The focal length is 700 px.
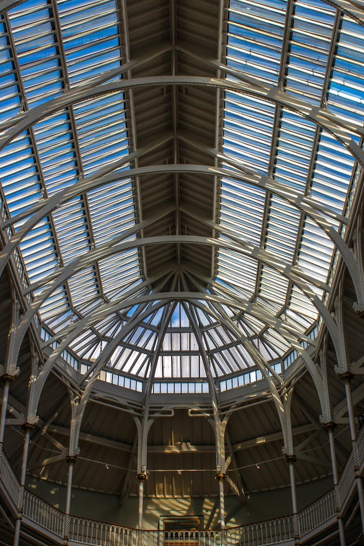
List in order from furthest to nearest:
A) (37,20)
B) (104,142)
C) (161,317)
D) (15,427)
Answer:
1. (161,317)
2. (15,427)
3. (104,142)
4. (37,20)

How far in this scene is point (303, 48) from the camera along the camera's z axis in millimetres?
23053

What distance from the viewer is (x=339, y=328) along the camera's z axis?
27256 mm

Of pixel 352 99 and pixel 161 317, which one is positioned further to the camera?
pixel 161 317

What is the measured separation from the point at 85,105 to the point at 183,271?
14.2 metres

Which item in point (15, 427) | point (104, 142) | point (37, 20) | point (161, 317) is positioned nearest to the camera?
point (37, 20)

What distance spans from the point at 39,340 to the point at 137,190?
8.04m

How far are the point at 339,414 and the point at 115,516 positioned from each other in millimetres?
15932

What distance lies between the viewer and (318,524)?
29738 millimetres

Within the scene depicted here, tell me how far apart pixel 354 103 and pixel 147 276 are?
18307 millimetres

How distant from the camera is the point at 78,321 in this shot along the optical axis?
35.0 metres

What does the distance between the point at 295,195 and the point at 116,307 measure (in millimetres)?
12087

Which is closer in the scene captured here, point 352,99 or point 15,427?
point 352,99

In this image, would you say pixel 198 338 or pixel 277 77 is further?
pixel 198 338

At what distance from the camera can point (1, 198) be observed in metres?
26.2

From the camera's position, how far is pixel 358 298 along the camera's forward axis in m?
22.9

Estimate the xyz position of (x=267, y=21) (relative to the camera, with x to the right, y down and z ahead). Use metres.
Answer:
(2.79, -8.23, 22.94)

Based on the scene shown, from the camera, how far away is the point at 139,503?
118 ft

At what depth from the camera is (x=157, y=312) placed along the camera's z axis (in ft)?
136

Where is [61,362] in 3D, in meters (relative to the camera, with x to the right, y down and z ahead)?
(-6.11, 4.51, 35.39)

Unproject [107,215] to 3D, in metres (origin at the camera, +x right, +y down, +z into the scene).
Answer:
(-3.48, -2.66, 32.47)

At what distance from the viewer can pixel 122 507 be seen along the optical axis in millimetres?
39468

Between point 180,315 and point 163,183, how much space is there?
12003 mm
